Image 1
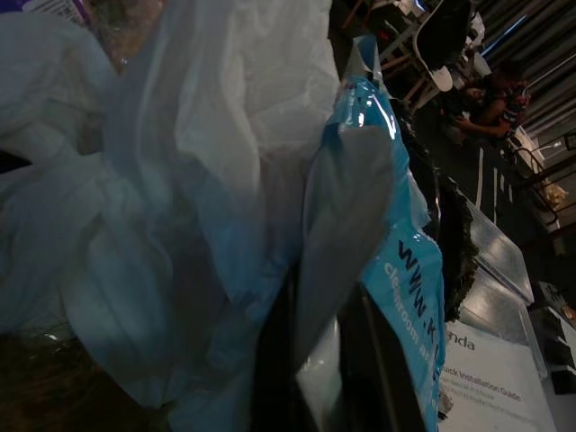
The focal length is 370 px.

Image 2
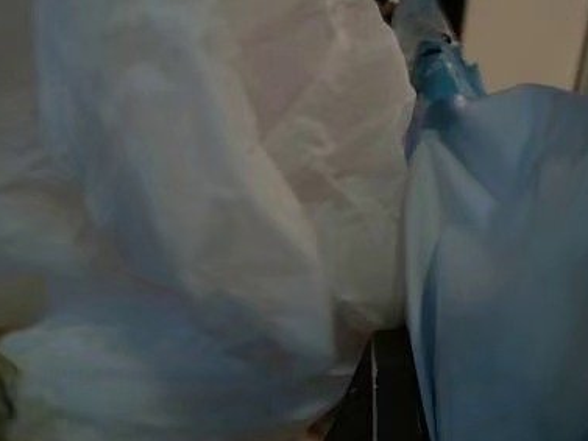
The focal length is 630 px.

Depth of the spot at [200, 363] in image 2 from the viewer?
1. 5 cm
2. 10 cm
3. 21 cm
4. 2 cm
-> 2
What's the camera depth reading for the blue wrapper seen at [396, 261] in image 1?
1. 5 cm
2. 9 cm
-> 2
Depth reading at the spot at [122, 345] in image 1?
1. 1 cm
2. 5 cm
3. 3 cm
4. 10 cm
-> 4
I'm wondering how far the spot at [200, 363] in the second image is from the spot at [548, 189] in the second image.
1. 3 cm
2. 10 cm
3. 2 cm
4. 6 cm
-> 4
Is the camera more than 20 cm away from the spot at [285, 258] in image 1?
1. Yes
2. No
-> 2
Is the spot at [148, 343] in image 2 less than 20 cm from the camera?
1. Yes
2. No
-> 1
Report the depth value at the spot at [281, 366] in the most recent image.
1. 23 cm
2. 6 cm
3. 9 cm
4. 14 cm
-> 3
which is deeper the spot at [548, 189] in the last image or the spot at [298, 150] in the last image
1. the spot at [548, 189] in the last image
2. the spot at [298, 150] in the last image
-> 2
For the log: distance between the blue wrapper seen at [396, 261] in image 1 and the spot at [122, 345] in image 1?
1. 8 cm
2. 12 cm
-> 1
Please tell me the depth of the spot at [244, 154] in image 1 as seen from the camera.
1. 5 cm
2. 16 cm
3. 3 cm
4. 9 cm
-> 4
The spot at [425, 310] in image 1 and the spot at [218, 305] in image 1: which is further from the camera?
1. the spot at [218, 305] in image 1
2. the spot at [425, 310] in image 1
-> 2
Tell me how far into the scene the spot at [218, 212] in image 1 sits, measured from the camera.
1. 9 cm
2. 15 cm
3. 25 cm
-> 1
